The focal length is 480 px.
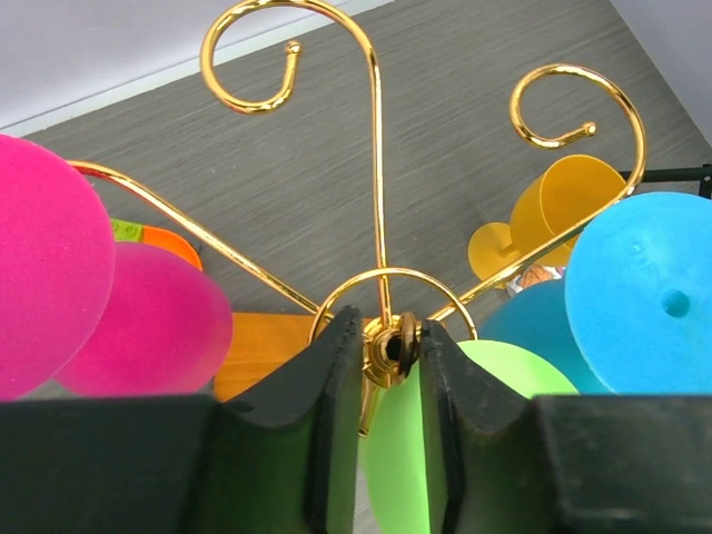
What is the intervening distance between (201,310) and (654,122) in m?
0.61

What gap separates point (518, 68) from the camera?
22.83 inches

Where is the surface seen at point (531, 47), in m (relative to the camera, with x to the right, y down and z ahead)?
(0.223, -0.280, 0.589)

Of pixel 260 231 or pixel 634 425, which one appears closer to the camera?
pixel 634 425

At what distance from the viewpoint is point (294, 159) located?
51.5 centimetres

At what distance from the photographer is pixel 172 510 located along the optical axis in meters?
0.03

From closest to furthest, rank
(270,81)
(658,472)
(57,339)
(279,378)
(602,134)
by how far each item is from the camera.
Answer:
1. (658,472)
2. (279,378)
3. (57,339)
4. (270,81)
5. (602,134)

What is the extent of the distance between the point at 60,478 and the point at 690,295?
0.17m

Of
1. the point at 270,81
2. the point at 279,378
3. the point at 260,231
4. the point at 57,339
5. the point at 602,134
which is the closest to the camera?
the point at 279,378

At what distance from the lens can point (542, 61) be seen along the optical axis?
0.59 meters

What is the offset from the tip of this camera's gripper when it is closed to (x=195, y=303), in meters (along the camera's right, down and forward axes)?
(-0.088, -0.001, 0.091)

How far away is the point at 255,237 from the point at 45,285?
0.36 metres

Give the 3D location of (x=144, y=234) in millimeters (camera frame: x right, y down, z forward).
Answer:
(-190, -30, 452)

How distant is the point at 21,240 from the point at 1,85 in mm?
424

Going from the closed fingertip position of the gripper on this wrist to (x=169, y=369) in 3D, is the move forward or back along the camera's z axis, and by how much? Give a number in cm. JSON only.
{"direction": "forward", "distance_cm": 8.0}

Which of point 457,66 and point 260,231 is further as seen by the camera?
point 457,66

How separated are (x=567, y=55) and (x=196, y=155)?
47.2 centimetres

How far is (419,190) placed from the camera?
0.52 m

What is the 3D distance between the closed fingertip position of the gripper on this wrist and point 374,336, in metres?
0.006

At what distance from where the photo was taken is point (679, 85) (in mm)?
611

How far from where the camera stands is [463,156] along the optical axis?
0.54 meters

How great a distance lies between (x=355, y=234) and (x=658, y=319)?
1.238ft

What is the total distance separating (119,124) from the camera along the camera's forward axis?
502mm

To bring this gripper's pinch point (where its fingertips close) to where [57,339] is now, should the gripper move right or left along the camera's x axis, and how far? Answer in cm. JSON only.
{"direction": "left", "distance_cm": 8.8}

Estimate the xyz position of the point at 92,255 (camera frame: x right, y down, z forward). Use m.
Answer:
(-0.070, -0.003, 0.135)

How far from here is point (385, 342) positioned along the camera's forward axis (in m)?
0.15

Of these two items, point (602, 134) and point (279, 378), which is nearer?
point (279, 378)
